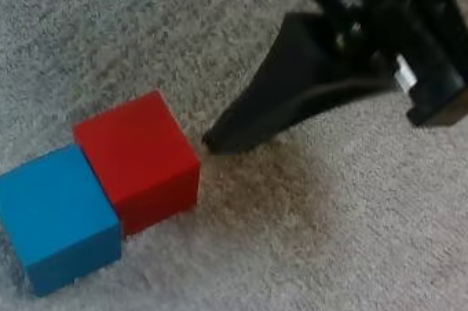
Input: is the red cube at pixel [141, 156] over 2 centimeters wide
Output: Yes
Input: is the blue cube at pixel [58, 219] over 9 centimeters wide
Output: No
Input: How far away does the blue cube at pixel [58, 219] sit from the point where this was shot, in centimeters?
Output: 32 centimeters
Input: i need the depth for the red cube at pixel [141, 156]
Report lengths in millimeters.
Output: 330 millimeters
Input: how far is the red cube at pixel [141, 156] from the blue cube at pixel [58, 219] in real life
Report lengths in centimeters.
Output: 4 centimeters
